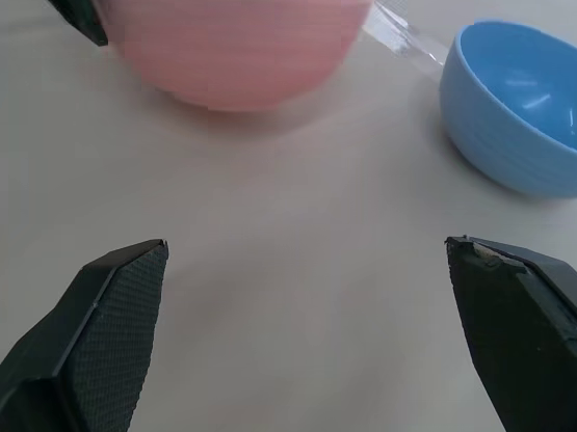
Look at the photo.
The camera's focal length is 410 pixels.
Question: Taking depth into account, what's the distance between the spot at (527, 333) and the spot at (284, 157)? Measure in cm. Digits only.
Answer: 17

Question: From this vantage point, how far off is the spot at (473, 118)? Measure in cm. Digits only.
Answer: 22

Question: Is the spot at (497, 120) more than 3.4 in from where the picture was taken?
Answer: Yes.

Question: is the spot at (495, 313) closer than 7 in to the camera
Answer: Yes.

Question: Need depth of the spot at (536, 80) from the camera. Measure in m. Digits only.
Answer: 0.29

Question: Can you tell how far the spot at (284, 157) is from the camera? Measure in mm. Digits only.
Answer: 227

